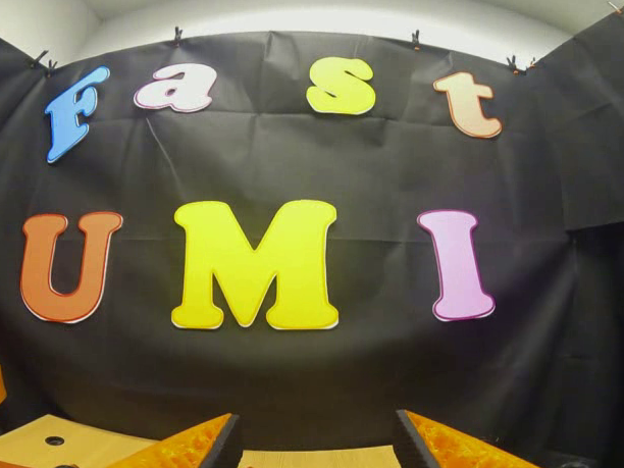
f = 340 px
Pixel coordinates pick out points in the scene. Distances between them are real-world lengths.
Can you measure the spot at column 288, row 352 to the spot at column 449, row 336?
14.8 in.
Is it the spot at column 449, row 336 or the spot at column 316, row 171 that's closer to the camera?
The spot at column 449, row 336.
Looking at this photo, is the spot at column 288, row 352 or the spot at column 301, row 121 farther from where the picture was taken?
The spot at column 301, row 121.
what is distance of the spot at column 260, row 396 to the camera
24.4 in.
